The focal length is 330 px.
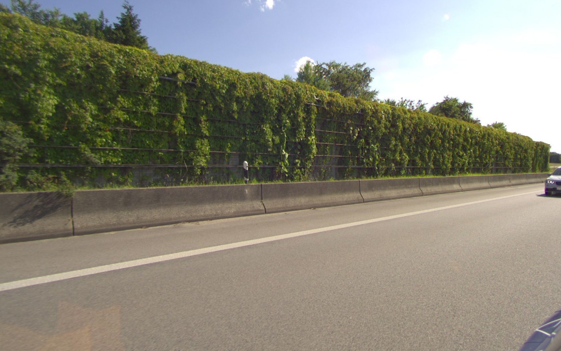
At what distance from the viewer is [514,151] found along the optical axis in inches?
1290

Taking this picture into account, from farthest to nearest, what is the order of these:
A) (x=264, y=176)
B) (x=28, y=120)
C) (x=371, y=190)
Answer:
1. (x=371, y=190)
2. (x=264, y=176)
3. (x=28, y=120)

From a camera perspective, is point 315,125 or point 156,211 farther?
point 315,125

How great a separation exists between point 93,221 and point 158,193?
4.98 ft

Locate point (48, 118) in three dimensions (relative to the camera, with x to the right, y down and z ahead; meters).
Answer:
(-5.53, -1.31, 7.86)

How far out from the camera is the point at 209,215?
885cm

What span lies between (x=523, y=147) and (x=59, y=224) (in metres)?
39.7

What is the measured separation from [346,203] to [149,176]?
6990 millimetres

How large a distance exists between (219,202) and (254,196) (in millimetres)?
1219

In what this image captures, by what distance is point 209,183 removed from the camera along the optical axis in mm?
11068

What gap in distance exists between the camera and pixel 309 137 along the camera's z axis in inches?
534

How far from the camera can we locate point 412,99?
7032 cm

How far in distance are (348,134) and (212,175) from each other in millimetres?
7124

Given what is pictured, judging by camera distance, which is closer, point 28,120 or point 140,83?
point 28,120

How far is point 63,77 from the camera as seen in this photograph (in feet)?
26.2

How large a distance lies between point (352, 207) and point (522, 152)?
3178 centimetres

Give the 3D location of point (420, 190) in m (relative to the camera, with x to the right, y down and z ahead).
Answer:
(6.91, 0.70, 16.45)

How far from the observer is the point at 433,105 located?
7545 centimetres

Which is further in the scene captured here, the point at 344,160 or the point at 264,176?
the point at 344,160

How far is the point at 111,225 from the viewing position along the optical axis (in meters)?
7.27

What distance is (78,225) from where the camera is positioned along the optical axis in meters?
6.90

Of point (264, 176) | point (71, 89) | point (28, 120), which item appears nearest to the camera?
point (28, 120)

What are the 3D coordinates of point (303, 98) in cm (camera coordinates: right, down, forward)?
(91, -294, 1309)
